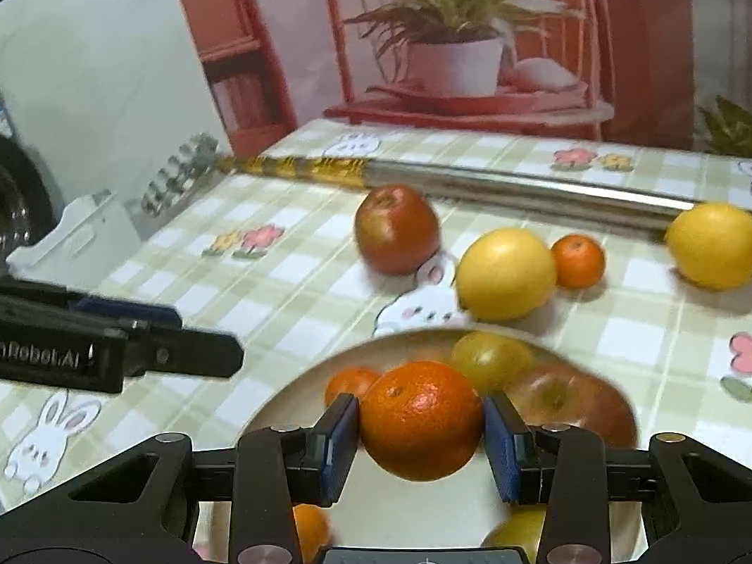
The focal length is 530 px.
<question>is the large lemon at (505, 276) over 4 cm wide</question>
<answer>Yes.</answer>
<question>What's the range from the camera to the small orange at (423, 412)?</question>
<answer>12.6 cm.</answer>
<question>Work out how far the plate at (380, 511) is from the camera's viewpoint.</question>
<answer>23.2 cm.</answer>
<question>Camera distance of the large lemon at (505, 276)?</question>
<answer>29.3 cm.</answer>
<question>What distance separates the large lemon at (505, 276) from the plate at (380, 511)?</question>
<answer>14.3 cm.</answer>
